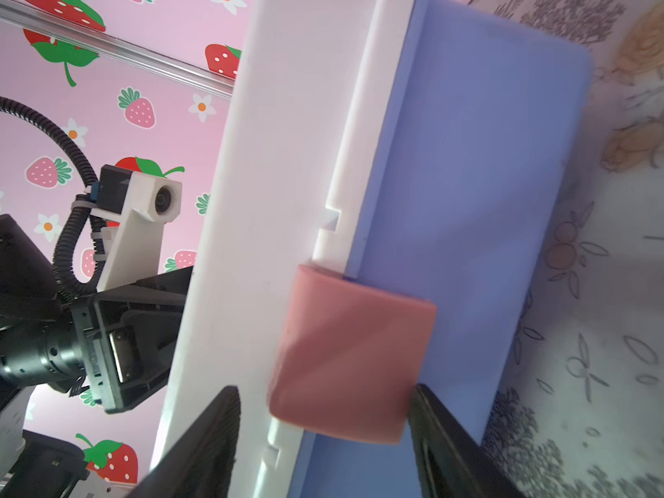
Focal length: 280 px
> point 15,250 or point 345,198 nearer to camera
point 345,198
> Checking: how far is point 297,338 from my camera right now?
~8.8 cm
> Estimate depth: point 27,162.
~62.4 cm
